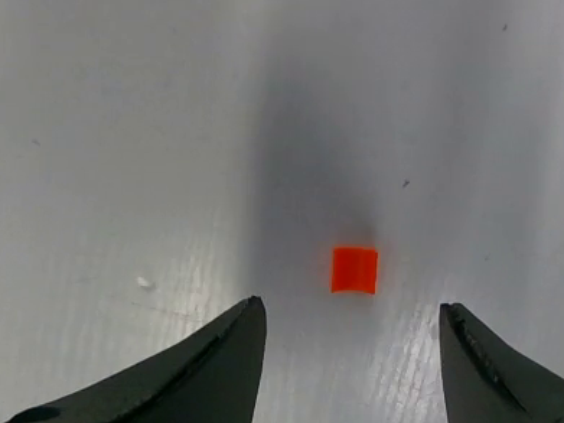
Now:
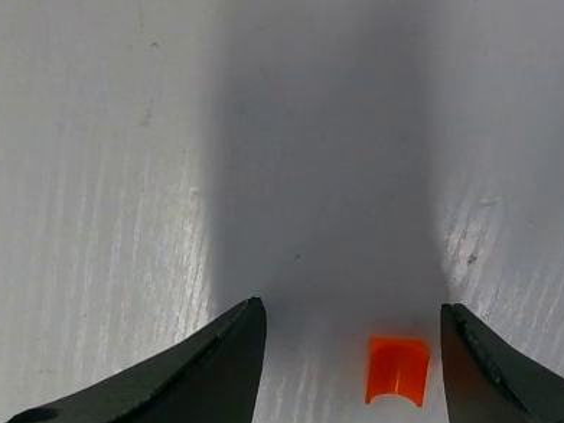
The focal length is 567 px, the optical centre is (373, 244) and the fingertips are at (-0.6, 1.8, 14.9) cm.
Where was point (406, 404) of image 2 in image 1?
[363, 296]
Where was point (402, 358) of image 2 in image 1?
[359, 262]
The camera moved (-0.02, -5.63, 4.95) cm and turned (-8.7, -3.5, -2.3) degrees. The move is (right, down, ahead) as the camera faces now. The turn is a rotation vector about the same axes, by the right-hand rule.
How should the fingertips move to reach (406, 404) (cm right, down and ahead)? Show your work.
Same point in image 1: (363, 296)
Lens distortion: small
Without the rotation = (363, 296) rotated by (8.7, 3.5, 2.3) degrees = (397, 210)
Disparity in y = 210 - 404 = -194 px
Pixels from centre = 210 - 244 = -34 px
Depth = (focal length * move down - pixels from centre * move ahead) / disparity = (567 * (-5.63) - (-34) * 4.95) / (-194) = (-3192.21 - (-168.3)) / (-194) = -3023.91 / (-194) = 15.6 cm
Right of the camera = (x - centre x) * depth / focal length = (406 - 373) * 15.6 / 567 = 0.9 cm
Down from the camera = (y - centre y) * depth / focal length = (404 - 244) * 15.6 / 567 = 4.4 cm
From the fingertips = (right, down, depth) - fingertips = (0.9, 4.4, 15.6) - (-0.6, 1.8, 14.9) = (1.5, 2.6, 0.7) cm
Would closing now pinch that exact spot? no
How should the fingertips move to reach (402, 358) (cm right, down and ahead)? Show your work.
Same point in image 1: (359, 262)
Lens distortion: small
Without the rotation = (359, 262) rotated by (8.7, 3.5, 2.3) degrees = (395, 176)
Disparity in y = 176 - 358 = -182 px
Pixels from centre = 176 - 244 = -68 px
Depth = (focal length * move down - pixels from centre * move ahead) / disparity = (567 * (-5.63) - (-68) * 4.95) / (-182) = (-3192.21 - (-336.6)) / (-182) = -2855.61 / (-182) = 15.7 cm
Right of the camera = (x - centre x) * depth / focal length = (402 - 373) * 15.7 / 567 = 0.8 cm
Down from the camera = (y - centre y) * depth / focal length = (358 - 244) * 15.7 / 567 = 3.2 cm
From the fingertips = (right, down, depth) - fingertips = (0.8, 3.2, 15.7) - (-0.6, 1.8, 14.9) = (1.4, 1.4, 0.8) cm
Would closing now pinch that exact spot? maybe
